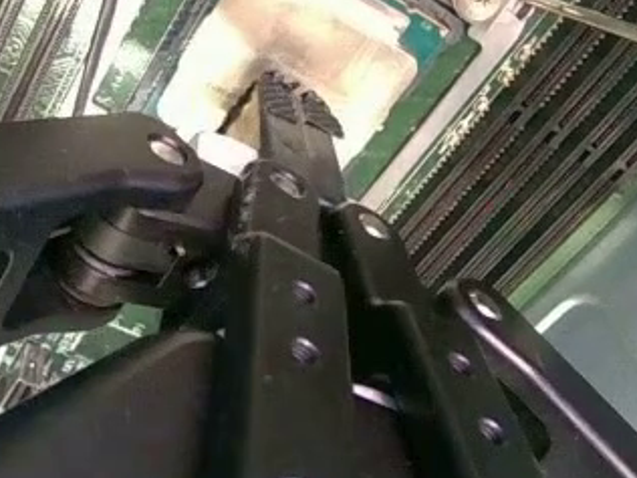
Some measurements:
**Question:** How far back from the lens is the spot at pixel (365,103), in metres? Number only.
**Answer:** 0.163

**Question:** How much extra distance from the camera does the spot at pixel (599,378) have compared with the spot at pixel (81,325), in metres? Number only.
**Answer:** 0.086

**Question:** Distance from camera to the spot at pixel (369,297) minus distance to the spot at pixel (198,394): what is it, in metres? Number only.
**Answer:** 0.032

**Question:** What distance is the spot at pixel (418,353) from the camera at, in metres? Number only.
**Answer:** 0.097

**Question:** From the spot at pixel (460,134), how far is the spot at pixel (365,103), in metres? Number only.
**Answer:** 0.029

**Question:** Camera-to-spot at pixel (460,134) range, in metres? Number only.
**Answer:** 0.182

